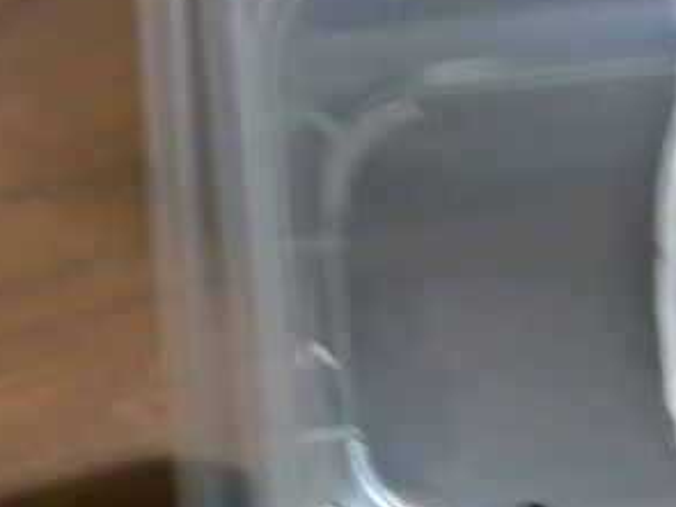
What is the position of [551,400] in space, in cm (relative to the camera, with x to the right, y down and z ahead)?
(5.2, 3.6, 17.7)

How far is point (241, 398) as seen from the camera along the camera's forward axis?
18.0cm

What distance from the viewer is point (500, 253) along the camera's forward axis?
18.2cm

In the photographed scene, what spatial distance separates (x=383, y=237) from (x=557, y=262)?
0.043 metres

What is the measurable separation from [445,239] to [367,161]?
27 millimetres

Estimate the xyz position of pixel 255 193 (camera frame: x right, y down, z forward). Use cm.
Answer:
(-2.0, -1.5, 18.7)

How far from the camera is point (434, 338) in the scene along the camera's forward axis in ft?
0.587

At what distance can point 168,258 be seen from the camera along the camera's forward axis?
18.5 cm

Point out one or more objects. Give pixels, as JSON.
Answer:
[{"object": "clear tub", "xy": [237, 237]}]

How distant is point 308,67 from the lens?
0.189 metres

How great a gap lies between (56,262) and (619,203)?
14.0cm

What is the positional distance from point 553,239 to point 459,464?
0.059 metres

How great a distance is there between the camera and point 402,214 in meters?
0.184

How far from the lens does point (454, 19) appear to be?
0.188 meters

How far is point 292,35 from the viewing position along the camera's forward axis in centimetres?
19.0
